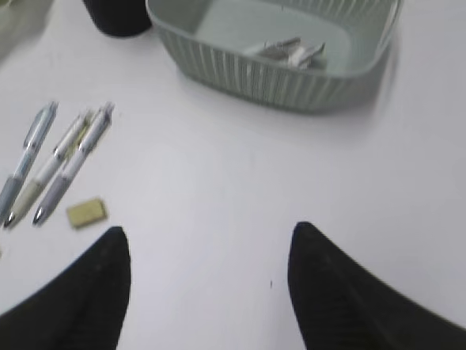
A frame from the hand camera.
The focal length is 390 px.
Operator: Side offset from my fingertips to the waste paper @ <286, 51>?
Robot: Looks like 3.2 in to the right.
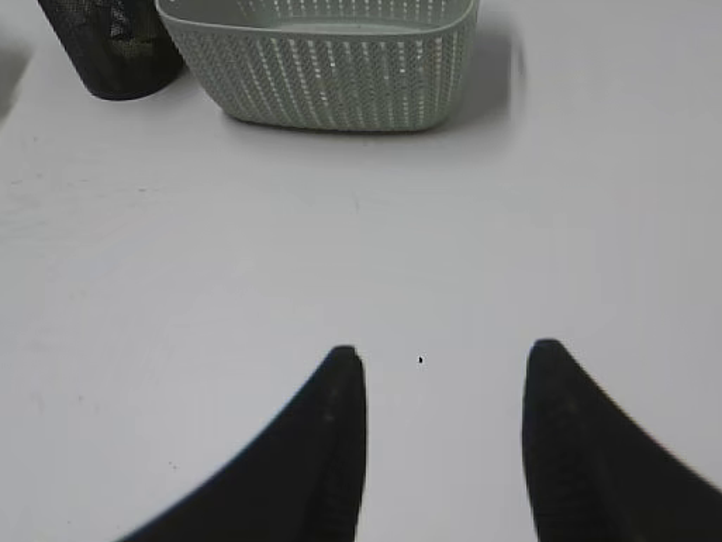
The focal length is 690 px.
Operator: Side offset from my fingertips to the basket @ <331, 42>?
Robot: Looks like 2.4 in to the left.
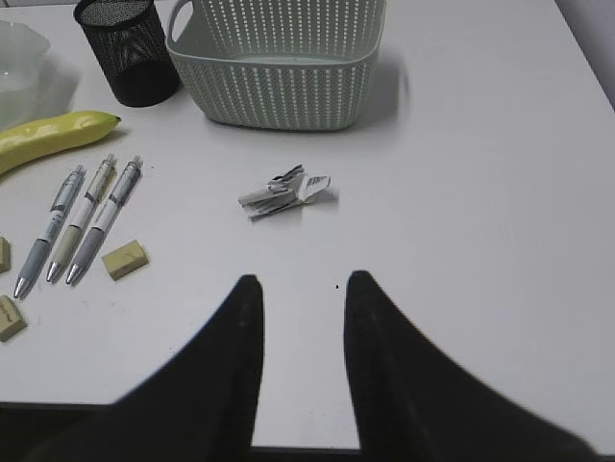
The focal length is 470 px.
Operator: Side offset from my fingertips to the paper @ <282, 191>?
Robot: Looks like 0.6 in to the left.
